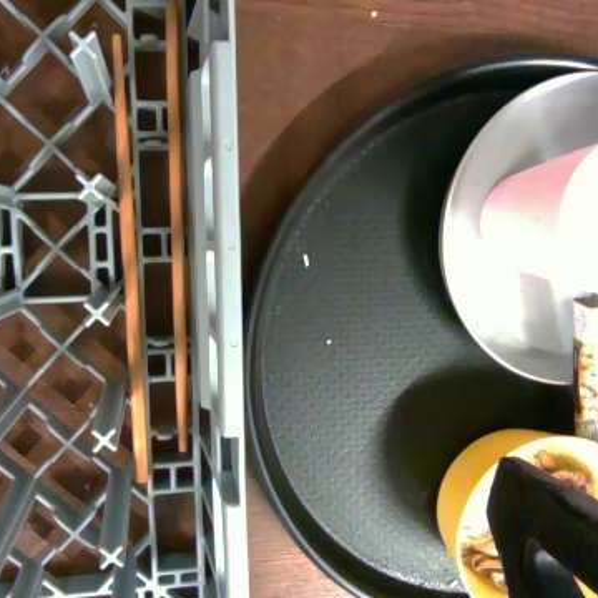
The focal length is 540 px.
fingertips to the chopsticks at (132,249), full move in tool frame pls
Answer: left by 5.1cm / down by 2.9cm / forward by 19.6cm
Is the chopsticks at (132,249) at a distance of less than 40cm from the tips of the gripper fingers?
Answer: yes
